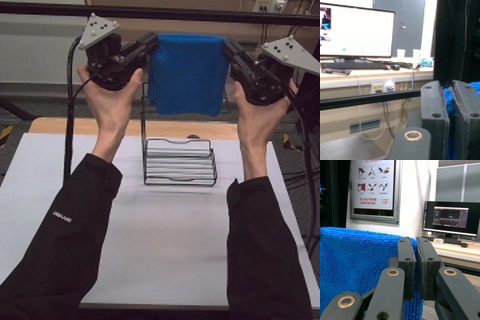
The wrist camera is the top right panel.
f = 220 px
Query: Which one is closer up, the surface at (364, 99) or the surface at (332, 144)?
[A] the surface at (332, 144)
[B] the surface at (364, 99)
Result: B
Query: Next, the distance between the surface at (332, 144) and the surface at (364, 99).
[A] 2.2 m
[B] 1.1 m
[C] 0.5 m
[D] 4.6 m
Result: B
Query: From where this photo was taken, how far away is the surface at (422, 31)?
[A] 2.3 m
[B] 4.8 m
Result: B
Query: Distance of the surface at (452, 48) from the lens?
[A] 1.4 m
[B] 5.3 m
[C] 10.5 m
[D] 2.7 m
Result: A
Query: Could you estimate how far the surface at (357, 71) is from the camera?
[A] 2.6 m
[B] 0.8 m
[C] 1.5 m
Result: C
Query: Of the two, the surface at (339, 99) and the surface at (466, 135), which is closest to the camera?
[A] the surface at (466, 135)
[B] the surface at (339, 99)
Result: A
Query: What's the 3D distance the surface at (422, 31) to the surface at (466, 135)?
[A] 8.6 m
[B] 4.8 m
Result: B
